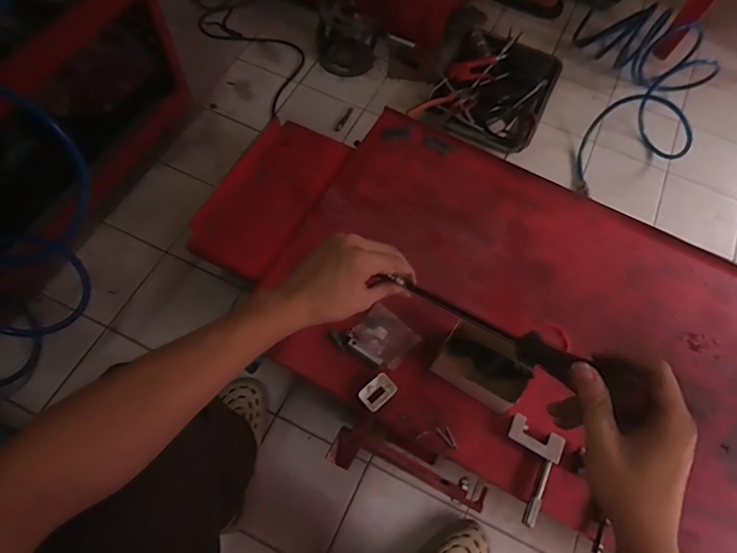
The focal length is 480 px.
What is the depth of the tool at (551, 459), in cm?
72.5
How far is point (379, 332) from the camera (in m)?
0.808
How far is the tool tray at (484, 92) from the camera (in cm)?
129.7
